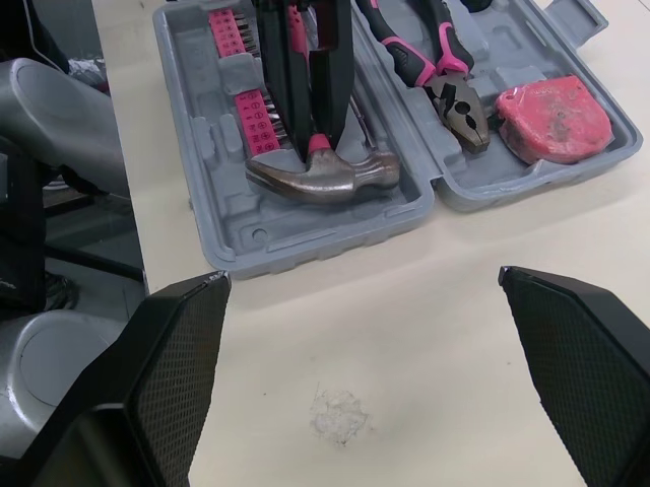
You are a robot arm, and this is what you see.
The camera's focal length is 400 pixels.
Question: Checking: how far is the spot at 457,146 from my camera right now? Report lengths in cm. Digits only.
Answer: 22.4

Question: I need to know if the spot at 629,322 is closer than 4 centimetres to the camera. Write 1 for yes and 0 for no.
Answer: 0

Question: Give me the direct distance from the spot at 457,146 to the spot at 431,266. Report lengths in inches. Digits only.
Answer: 2.8

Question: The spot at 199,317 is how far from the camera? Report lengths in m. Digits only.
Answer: 0.081

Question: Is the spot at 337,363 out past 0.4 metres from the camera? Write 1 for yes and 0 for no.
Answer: 0

